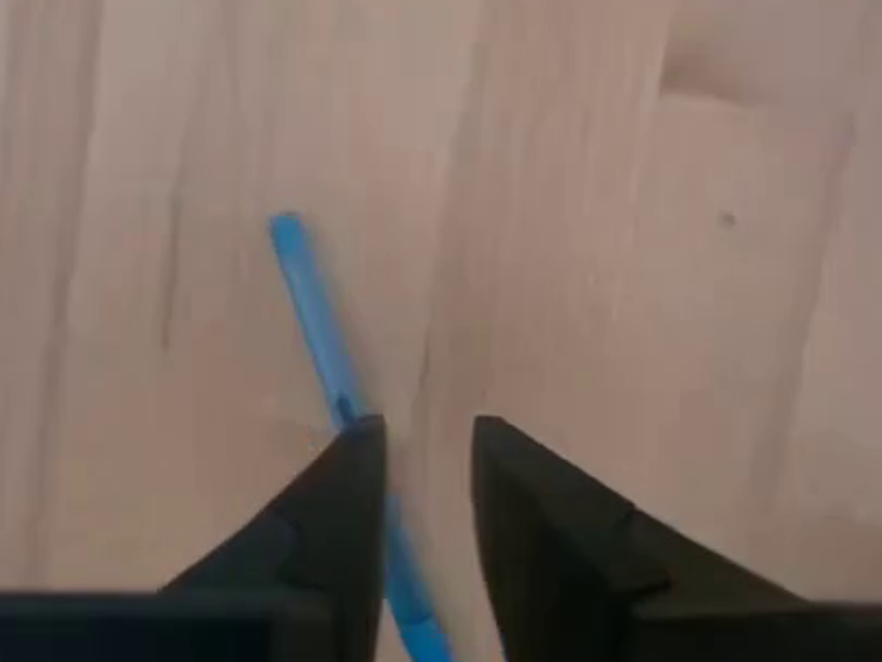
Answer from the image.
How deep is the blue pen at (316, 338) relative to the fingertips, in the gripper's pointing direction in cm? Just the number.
6.8

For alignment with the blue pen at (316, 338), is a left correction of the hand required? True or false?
True.

